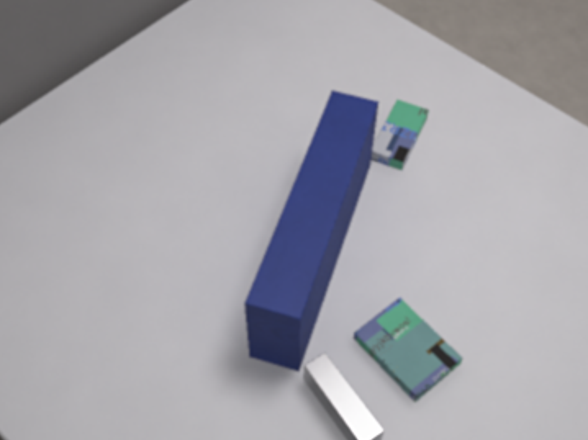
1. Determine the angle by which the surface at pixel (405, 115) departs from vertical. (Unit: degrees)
about 90 deg
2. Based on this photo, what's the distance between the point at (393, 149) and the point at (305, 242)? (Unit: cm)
about 22.1 centimetres
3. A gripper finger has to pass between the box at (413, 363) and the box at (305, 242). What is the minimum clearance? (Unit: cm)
about 3.8 centimetres
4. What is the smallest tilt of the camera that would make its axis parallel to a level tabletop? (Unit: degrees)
about 55 deg
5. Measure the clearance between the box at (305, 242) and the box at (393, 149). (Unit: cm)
about 0.8 centimetres
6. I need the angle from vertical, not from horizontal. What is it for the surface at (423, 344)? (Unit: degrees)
about 90 deg
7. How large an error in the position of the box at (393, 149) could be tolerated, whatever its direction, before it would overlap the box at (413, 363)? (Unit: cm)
about 16.4 centimetres
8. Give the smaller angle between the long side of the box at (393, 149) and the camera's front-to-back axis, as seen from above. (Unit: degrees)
about 24 deg
